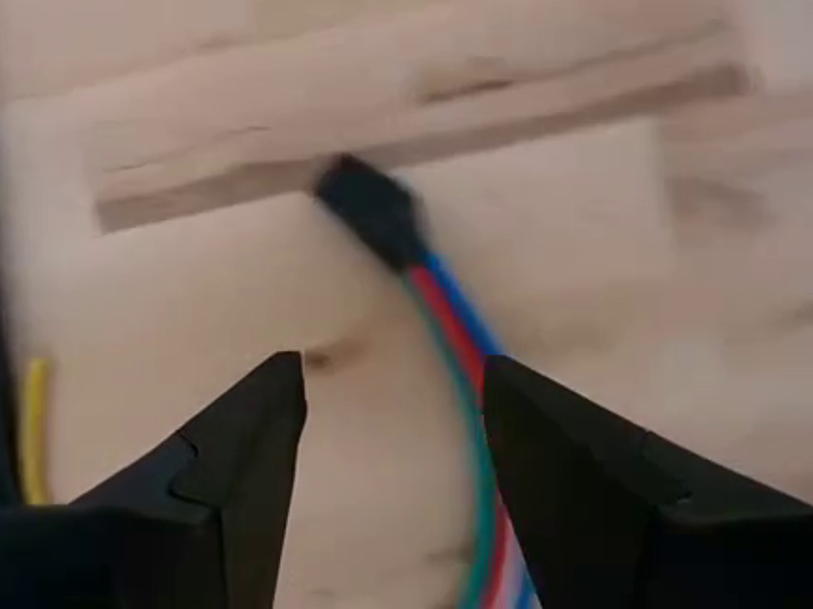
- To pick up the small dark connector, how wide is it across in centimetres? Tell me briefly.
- Just about 2.0 cm.
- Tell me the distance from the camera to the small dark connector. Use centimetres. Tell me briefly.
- It's about 17.9 cm away.
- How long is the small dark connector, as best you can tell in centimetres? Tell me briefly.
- I'd say 3.9 cm.
